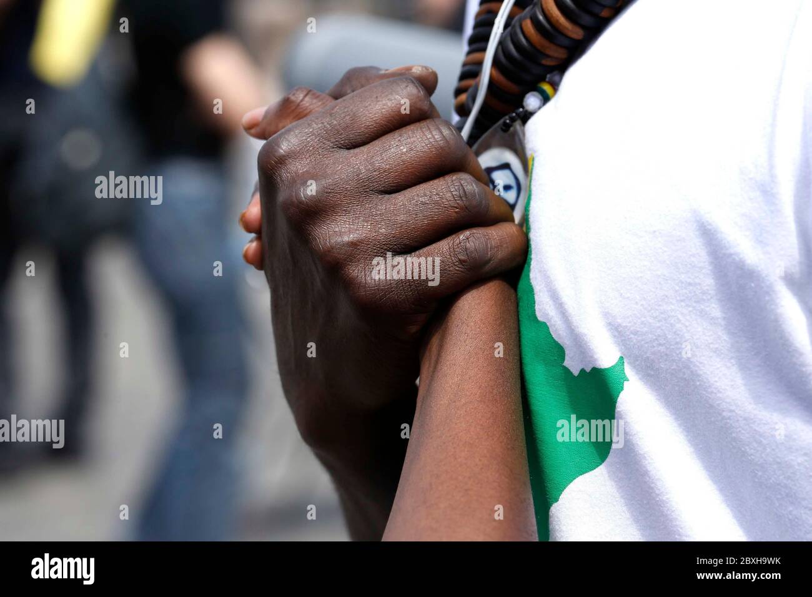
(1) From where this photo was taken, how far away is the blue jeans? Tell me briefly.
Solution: About 2.40 m from the camera.
